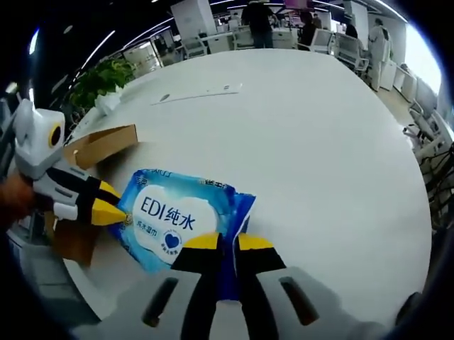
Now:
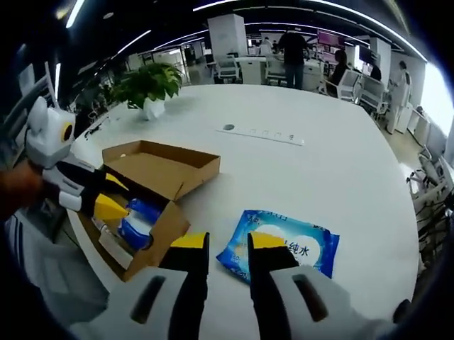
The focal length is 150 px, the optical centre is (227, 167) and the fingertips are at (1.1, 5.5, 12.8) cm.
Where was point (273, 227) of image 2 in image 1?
[156, 187]
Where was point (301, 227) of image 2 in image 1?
[189, 185]
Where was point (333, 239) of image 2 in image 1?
[239, 200]
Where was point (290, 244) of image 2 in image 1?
[169, 210]
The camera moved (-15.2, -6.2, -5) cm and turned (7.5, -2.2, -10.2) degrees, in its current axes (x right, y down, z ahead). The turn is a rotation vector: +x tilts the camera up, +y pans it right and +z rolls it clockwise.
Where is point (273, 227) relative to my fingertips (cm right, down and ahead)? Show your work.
Same point in image 1: (156, 187)
Lens distortion: too large to triangulate
Estimated depth ≈ 21.0 cm
Right of the camera ≈ 7.1 cm
Down from the camera ≈ 9.2 cm
From the fingertips = (right, down, depth) − fingertips = (7.1, 9.2, 21.0) − (1.1, 5.5, 12.8) = (6.0, 3.7, 8.2) cm
Between the fingers? no
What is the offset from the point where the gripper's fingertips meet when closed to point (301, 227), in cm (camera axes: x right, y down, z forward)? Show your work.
Same point in image 1: (189, 185)
Lens distortion: too large to triangulate
Estimated depth ≈ 19.9 cm
Right of the camera ≈ 11.5 cm
Down from the camera ≈ 9.4 cm
From the fingertips = (right, down, depth) − fingertips = (11.5, 9.4, 19.9) − (1.1, 5.5, 12.8) = (10.4, 3.9, 7.1) cm
Between the fingers? no
